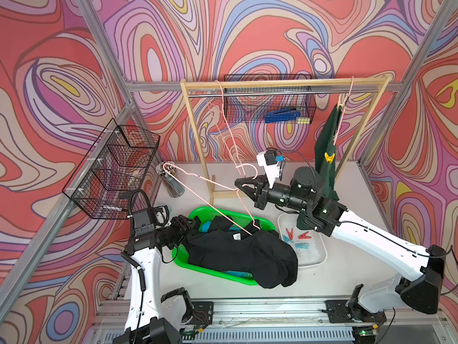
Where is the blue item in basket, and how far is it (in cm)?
(277, 115), 83.6 cm
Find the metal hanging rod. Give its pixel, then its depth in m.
(260, 94), 0.632 m
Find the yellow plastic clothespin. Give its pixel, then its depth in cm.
(329, 158), 64.5 cm
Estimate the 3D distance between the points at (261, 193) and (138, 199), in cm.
78.3
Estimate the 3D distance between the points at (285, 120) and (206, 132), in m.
0.47
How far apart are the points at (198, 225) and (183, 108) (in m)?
0.56
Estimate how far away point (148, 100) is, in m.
0.97
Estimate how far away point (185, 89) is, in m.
0.60
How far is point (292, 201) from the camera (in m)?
0.54
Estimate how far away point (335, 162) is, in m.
0.96
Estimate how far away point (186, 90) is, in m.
0.61
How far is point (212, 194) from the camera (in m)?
1.04
